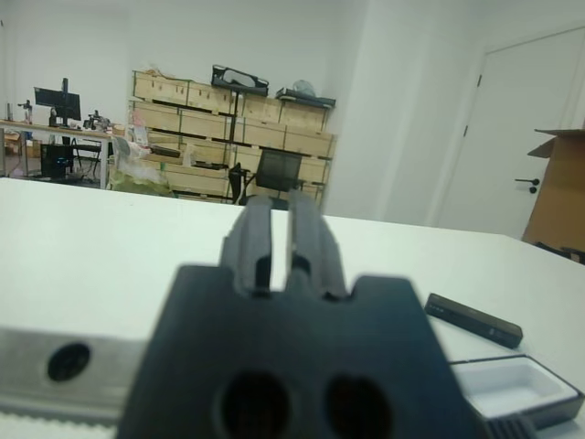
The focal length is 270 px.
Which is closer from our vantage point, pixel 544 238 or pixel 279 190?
pixel 544 238

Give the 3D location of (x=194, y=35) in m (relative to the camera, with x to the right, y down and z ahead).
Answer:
(-0.819, -1.849, 2.677)

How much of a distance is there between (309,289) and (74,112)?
3.776m

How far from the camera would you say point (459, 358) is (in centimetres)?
25.0

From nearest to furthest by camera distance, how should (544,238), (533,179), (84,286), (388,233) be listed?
(84,286) → (388,233) → (544,238) → (533,179)

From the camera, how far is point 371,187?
2723 millimetres

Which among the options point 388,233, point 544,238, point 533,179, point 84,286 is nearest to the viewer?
point 84,286

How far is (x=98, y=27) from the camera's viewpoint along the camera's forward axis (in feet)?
10.989

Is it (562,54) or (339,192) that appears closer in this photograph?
(562,54)

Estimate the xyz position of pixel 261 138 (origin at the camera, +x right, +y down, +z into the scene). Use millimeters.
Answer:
(-154, -865, 2834)

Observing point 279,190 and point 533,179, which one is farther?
point 279,190

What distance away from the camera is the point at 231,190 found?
9.165 feet

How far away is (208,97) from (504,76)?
2.567 metres

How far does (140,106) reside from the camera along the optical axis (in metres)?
2.666

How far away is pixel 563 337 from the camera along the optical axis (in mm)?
318

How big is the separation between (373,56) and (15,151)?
4.281 m

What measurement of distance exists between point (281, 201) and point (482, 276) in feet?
7.403

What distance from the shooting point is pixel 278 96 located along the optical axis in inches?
108.09

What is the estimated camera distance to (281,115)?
2799 mm

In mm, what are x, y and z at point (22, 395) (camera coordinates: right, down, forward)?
(-46, 32, 47)

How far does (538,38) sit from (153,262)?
279.4 centimetres

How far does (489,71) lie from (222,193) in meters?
2.670

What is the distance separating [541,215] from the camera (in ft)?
4.616
